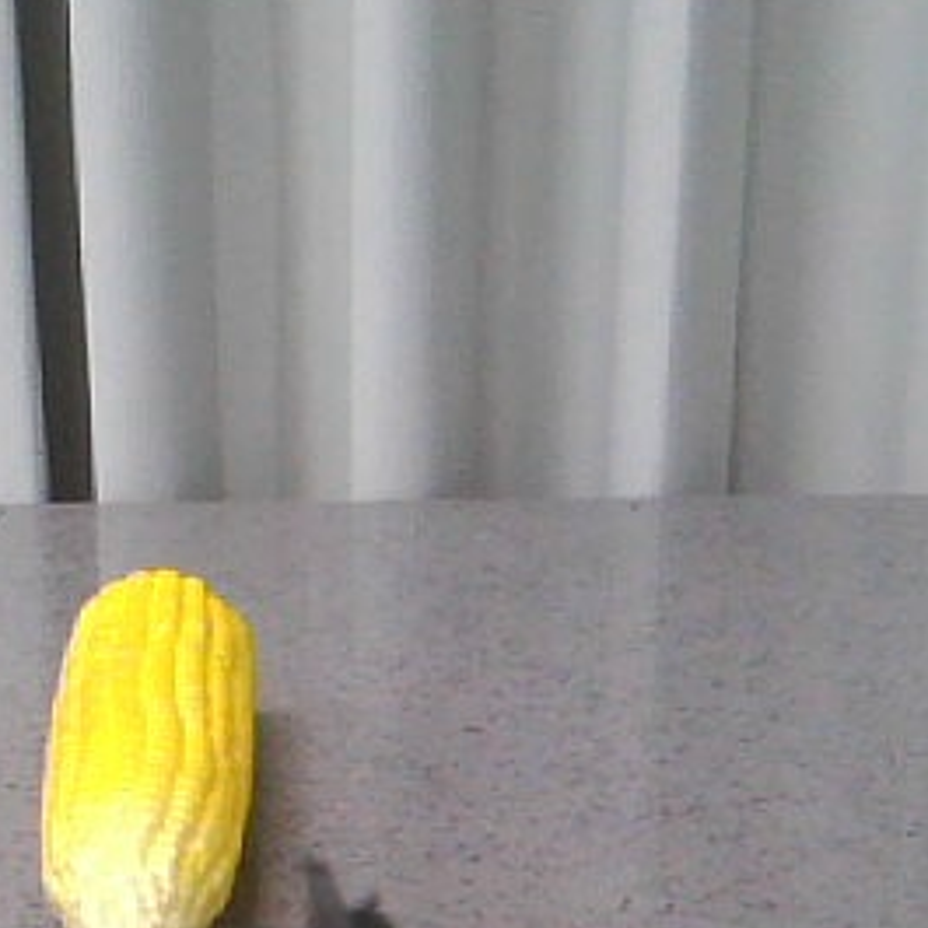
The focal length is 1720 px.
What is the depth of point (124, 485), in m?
0.770
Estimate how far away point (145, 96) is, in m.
0.721
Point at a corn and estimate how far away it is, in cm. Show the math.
Position in the image: (145, 796)
Edge pixels: (47, 770), (249, 791)
Span in the image = √((249 - 47)² + (791 - 770)²) = 203 px
Actual span ≈ 4.4 cm
Distance from the camera = focal length × actual span / span in the image = 1720 × 4.4 / 203 = 37.3 cm
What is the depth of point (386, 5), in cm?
68.5
